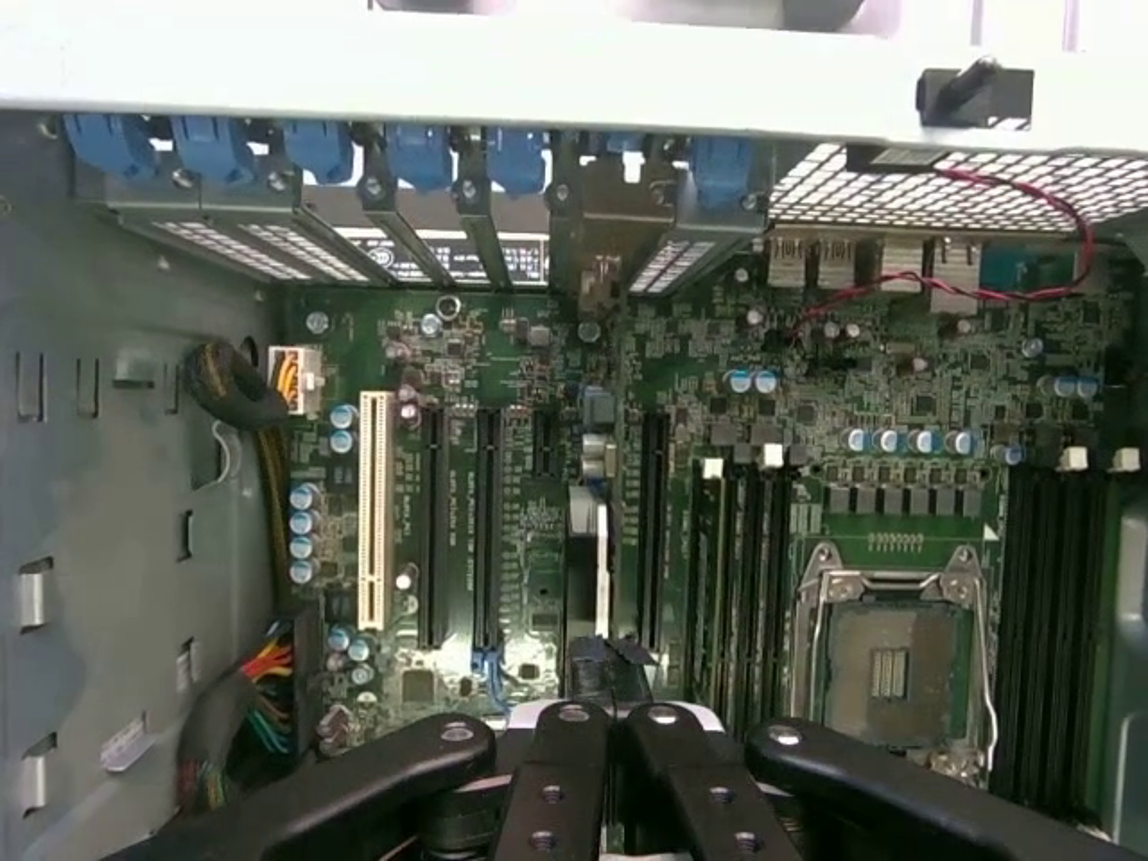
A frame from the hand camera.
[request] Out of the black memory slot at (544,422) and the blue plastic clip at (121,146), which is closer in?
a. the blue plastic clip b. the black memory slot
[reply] a.
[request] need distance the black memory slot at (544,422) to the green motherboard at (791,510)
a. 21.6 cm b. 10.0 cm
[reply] b.
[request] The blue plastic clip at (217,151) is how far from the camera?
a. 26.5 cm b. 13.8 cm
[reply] b.
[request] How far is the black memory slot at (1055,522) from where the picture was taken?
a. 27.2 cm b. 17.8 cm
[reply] a.
